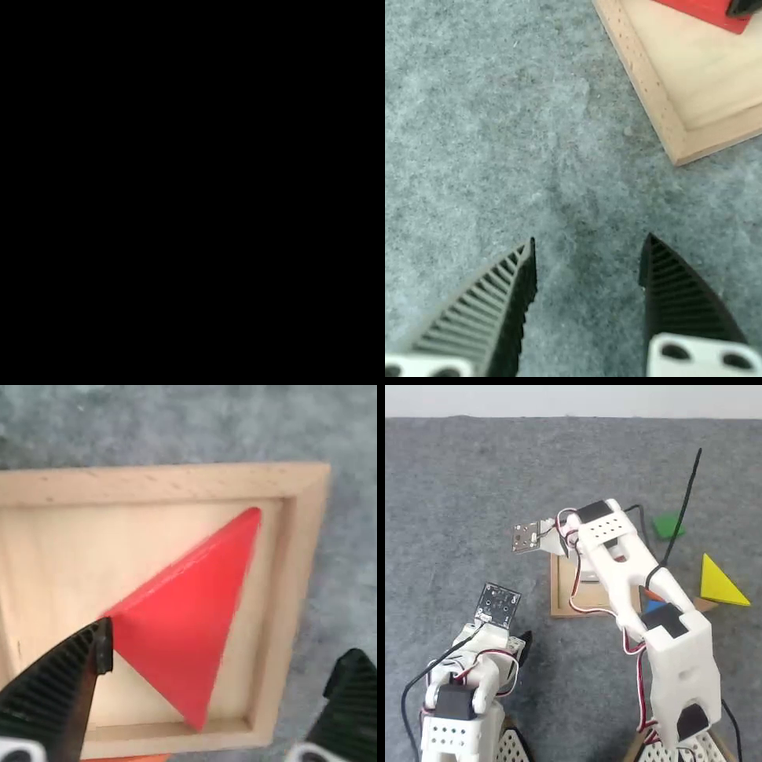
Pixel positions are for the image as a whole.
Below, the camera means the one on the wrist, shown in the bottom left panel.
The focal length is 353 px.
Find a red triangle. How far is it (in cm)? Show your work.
Position in the image: (188, 621)
Endpoints: (132, 592), (231, 620)
Apparent size = √((231 − 132)² + (620 − 592)²) = 103 px
Actual size ≈ 3.8 cm
Depth = focal length × actual size / apparent size = 353 × 3.8 / 103 = 13.0 cm
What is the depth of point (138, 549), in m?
0.124
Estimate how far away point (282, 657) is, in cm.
14.4
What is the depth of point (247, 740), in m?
0.160
